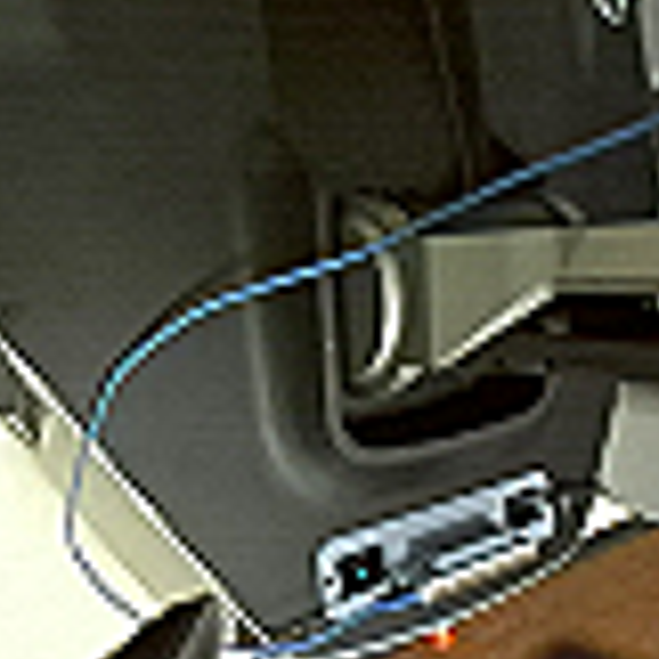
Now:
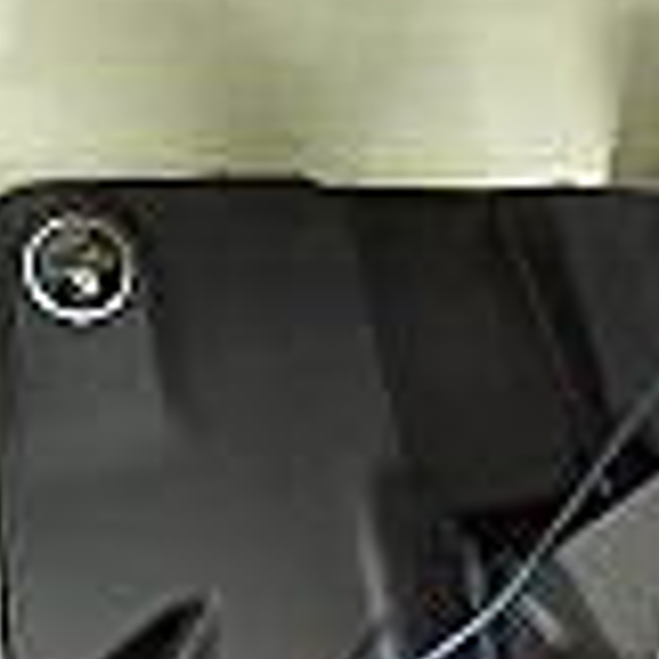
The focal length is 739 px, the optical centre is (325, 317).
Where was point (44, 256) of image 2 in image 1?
out of view
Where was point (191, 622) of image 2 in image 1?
on the gripper
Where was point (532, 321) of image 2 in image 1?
[426, 39]
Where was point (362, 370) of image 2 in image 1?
[242, 31]
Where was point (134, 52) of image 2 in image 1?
out of view
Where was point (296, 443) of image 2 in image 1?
[175, 84]
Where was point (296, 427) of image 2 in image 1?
[176, 70]
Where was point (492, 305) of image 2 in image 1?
[388, 17]
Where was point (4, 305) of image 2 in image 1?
out of view
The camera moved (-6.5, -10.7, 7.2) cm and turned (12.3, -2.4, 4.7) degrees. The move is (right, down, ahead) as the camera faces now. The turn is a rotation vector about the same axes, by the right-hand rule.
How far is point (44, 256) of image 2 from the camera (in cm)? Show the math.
Match in image 1: out of view, so can't triangulate
Depth by eye: about 37.2 cm
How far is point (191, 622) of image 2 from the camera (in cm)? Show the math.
Match in image 1: it moves with the camera, so can't triangulate
Depth by eye: about 11.8 cm
